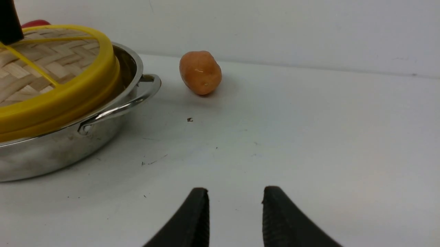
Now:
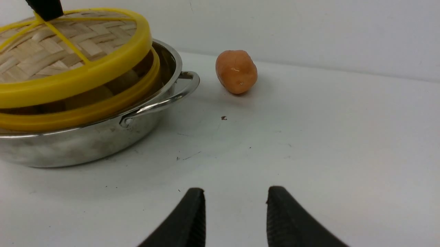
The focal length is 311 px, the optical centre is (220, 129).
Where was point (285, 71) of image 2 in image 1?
[249, 70]
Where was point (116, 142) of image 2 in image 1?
[76, 151]
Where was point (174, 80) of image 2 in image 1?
[135, 83]
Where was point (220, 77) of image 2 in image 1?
[184, 78]
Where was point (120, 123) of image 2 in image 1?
[78, 131]
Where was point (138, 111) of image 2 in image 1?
[97, 117]
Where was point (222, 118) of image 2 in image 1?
[188, 119]
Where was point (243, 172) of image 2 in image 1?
[211, 173]
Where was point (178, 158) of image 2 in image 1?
[143, 163]
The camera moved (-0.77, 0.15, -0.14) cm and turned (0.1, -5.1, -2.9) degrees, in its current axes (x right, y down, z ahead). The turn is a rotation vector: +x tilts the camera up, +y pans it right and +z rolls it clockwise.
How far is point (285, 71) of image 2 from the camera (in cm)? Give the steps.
In image 1: (249, 70)
Lens distortion: small
Without the rotation = (249, 70) rotated by (-0.1, 5.1, 2.9) degrees = (280, 72)
Shift in x = 280 − 285 = -5 px, too small to triangulate
Depth ≈ 50.2 cm
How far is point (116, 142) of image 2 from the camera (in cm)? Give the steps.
In image 1: (76, 151)
Lens distortion: small
Without the rotation = (76, 151) rotated by (-0.1, 5.1, 2.9) degrees = (107, 144)
Shift in x = 107 − 116 = -9 px, too small to triangulate
Depth ≈ 32.6 cm
